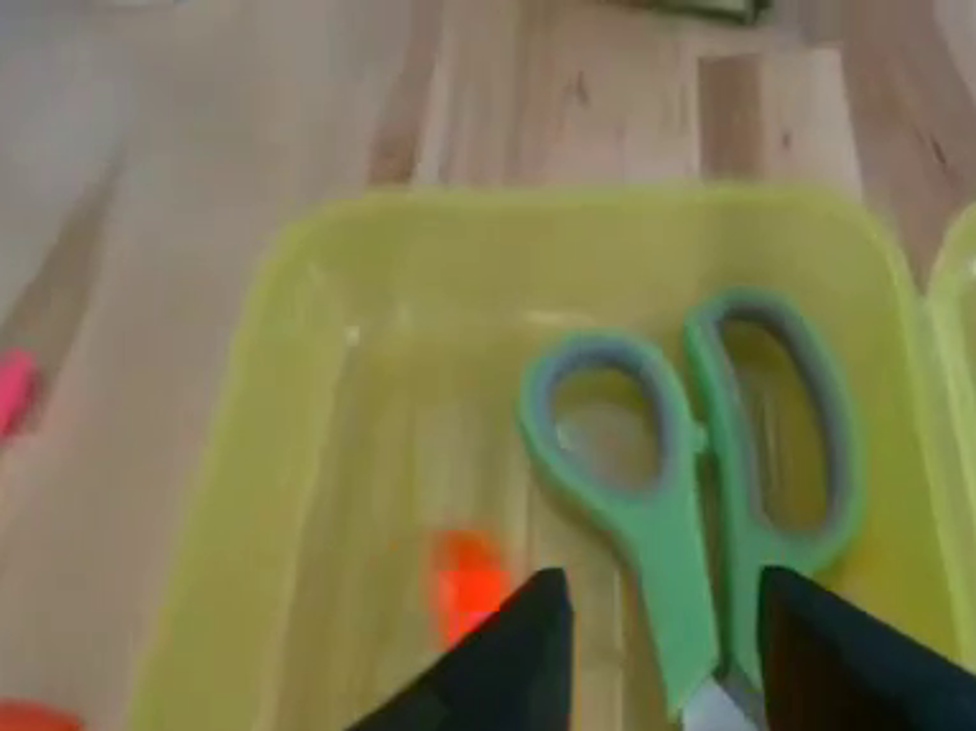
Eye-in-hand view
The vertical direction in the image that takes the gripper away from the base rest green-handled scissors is up.
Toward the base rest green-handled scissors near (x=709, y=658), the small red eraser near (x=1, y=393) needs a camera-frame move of 7.3 inches to the right, 2.3 inches down and 2.5 inches back.
